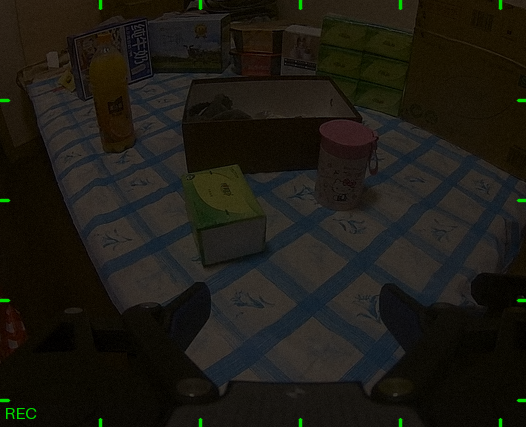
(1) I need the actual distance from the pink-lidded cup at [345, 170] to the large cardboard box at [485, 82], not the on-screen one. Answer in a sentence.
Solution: The distance is about 45.4 cm.
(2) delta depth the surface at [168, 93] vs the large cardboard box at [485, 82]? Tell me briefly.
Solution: 37.6 cm.
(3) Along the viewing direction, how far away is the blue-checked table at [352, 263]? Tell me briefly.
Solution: About 50.9 cm from the camera.
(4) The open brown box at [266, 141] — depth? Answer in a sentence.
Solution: That's 63.5 cm.
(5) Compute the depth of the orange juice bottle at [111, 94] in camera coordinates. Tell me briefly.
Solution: Maybe 67.2 cm.
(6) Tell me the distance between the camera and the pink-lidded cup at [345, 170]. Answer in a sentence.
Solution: That's 54.9 cm.
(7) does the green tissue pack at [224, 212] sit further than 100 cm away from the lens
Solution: No
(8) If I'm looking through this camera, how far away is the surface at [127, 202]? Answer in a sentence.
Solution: I'd estimate 61.6 cm.
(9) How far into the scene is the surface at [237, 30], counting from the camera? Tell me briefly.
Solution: Looks like 103.6 cm.
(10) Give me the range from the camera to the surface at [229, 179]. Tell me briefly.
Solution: 52.8 cm from the camera.
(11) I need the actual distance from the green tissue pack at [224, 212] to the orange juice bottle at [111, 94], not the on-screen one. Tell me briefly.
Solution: Around 43.0 cm, point to point.
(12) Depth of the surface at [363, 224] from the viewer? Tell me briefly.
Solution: Depth: 57.1 cm.
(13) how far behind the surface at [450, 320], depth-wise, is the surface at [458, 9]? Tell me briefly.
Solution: 52.1 cm.
